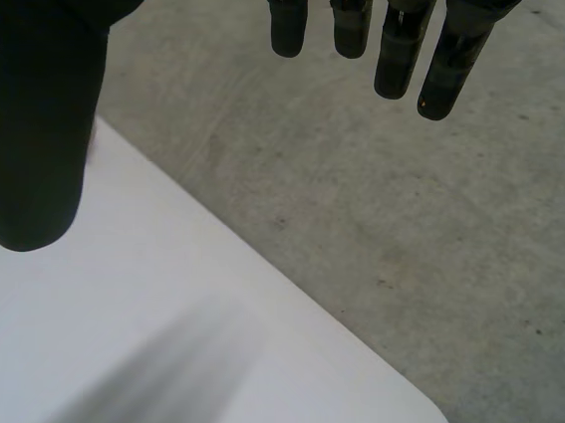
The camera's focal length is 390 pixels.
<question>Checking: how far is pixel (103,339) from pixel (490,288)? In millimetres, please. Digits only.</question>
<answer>578</answer>
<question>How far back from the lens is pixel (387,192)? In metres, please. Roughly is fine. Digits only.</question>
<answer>0.66</answer>
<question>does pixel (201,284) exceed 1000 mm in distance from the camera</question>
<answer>Nope.</answer>
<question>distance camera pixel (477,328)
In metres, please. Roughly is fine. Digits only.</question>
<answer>0.66</answer>
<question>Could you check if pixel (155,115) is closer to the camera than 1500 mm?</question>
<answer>Yep.</answer>
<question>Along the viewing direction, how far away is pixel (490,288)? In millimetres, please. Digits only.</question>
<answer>643</answer>
